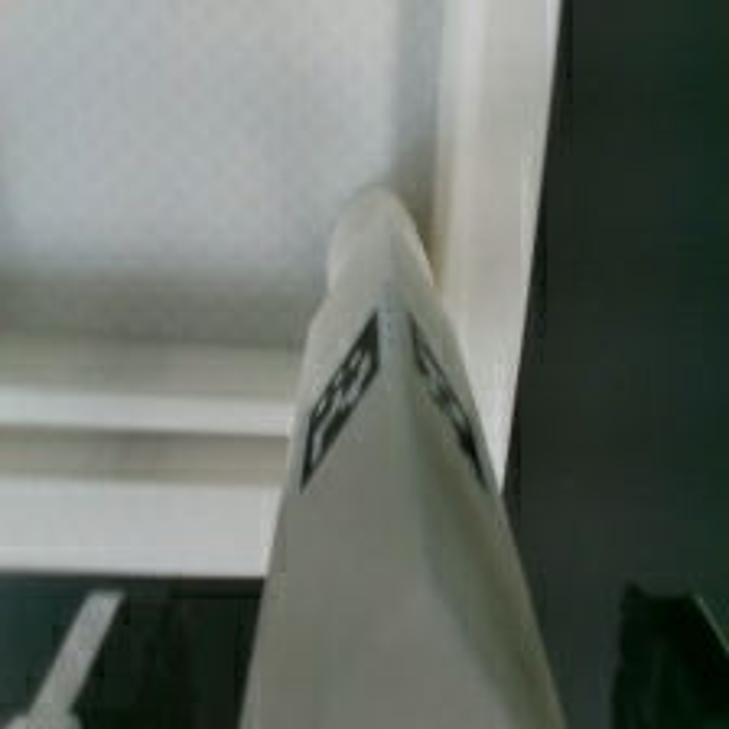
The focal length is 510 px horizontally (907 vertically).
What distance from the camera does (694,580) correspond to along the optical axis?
0.236 m

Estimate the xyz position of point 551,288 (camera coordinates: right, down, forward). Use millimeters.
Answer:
(69, -15, 194)

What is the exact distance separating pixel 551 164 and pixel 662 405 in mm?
79

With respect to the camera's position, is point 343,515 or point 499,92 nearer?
point 343,515

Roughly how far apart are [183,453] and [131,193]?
0.168 ft

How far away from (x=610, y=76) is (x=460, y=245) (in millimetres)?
68

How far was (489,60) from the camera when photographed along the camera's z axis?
5.77 inches

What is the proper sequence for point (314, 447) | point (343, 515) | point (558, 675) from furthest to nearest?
point (558, 675) → point (314, 447) → point (343, 515)

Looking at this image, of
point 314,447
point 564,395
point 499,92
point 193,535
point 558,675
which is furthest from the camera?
point 558,675

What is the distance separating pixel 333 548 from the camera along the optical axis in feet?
0.241

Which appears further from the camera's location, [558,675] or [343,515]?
[558,675]

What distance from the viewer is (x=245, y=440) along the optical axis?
17.4 centimetres

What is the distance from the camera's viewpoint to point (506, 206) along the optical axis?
0.515 ft

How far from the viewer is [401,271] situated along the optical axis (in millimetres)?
117

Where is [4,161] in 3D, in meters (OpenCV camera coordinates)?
(-0.116, -0.035, 0.163)

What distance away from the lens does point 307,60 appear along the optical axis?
0.166 m

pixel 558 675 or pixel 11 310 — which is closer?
pixel 11 310

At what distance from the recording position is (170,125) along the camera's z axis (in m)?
0.166

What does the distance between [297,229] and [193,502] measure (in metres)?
0.062

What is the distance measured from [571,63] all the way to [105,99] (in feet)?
0.501

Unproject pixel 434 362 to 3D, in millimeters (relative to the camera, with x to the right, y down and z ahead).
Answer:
(13, 1, 105)

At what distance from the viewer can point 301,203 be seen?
0.176 meters

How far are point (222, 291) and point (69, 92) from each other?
0.187 feet
